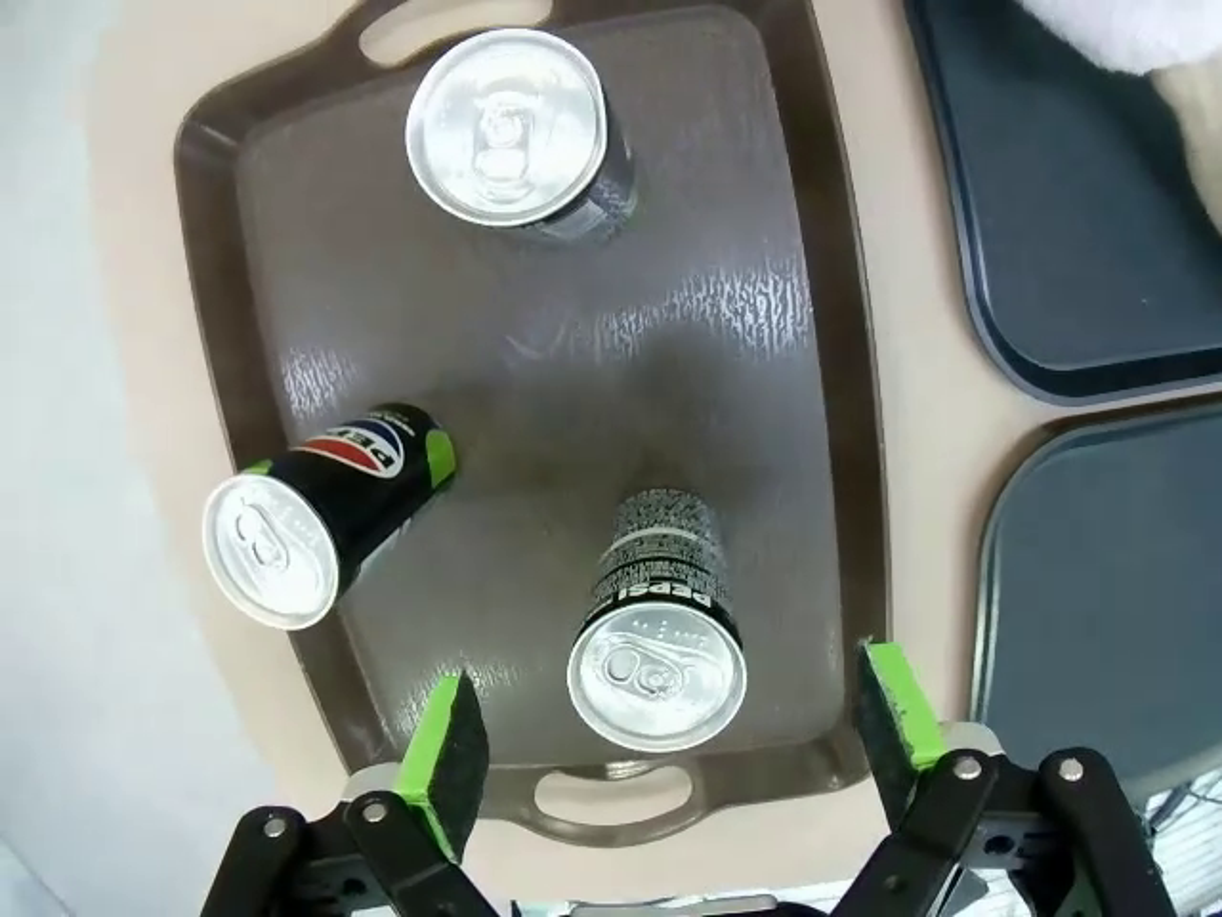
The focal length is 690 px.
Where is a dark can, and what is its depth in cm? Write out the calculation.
Position in the image: (655, 660)
Edges: (576, 637), (728, 608)
Span in pixels = √((728 − 576)² + (637 − 608)²) = 155 px
True span ≈ 4.5 cm
Depth = focal length × true span / span in pixels = 690 × 4.5 / 155 = 20.0 cm
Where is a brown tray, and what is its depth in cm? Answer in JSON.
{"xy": [690, 352], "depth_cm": 28.4}
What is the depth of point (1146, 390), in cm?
26.5
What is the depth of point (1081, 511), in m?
0.286
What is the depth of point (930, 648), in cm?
31.4
